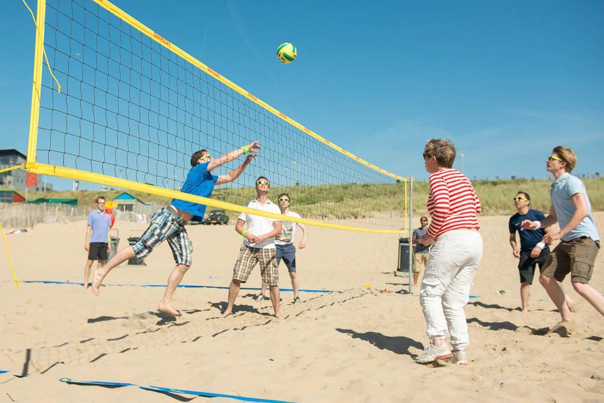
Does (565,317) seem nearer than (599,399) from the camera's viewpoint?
No

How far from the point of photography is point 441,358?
9.21 ft

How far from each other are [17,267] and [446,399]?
1236 centimetres

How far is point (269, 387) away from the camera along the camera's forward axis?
2451 millimetres

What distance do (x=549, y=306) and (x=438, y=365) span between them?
10.8ft

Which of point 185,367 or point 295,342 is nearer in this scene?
point 185,367

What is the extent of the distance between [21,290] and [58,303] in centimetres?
144

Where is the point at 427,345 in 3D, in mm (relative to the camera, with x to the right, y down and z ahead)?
(981, 1127, 3355)

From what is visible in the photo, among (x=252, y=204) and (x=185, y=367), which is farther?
(x=252, y=204)

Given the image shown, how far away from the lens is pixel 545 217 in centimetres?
437

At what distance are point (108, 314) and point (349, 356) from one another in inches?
109

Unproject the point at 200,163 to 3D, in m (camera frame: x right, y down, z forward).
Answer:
(-0.94, -0.36, 4.01)

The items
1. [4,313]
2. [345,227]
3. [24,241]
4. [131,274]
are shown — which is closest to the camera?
[4,313]

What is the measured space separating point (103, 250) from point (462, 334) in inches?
215

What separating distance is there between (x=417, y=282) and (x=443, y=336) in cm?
469

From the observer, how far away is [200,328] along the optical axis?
4.05m

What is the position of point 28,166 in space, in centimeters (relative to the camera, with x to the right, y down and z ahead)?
(-154, -20, 242)

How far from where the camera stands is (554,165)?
144 inches

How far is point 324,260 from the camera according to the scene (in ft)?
48.8

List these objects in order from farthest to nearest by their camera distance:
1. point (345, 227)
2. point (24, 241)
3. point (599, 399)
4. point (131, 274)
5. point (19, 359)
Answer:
point (24, 241) → point (131, 274) → point (345, 227) → point (19, 359) → point (599, 399)

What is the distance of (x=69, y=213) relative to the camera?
23.7 metres

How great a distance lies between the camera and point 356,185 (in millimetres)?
7262

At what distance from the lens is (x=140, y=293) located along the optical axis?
19.2 feet
